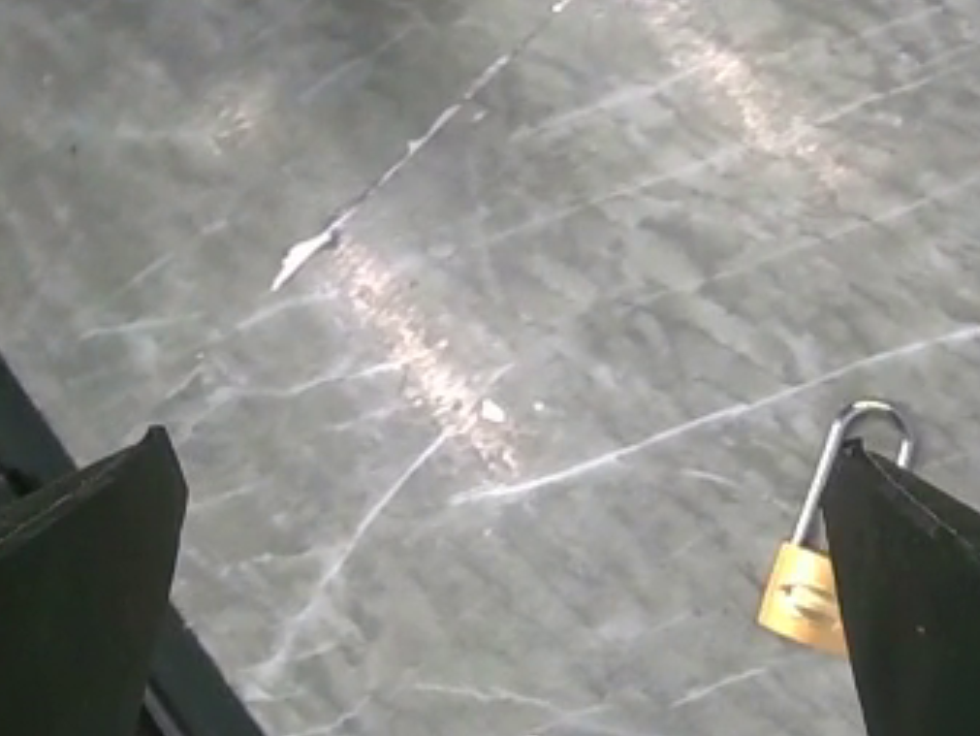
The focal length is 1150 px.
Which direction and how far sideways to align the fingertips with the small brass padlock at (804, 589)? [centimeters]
Roughly 8.1 centimeters to the right.
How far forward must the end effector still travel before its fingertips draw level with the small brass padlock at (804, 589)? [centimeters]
7.4 centimeters.
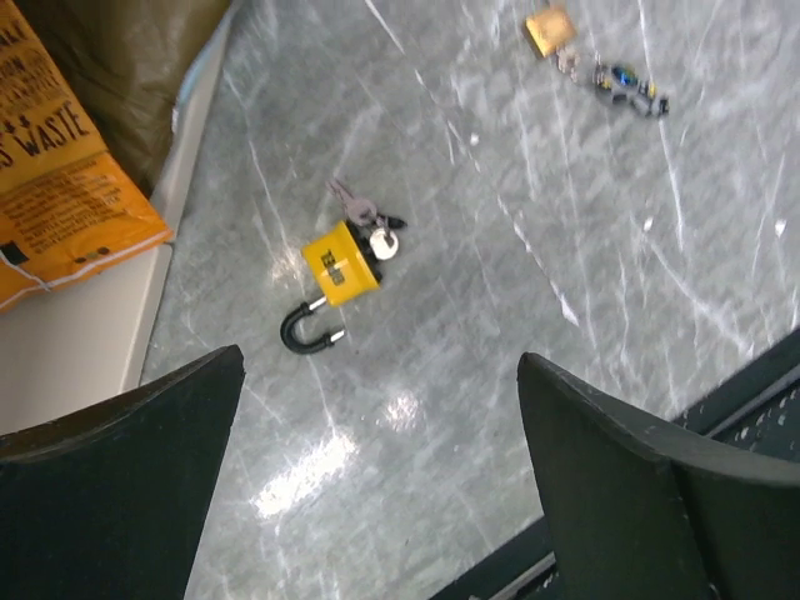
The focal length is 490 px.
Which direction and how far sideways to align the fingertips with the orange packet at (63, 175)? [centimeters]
Roughly 16.9 centimeters to the left.
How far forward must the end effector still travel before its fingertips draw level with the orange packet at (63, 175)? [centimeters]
12.6 centimeters.
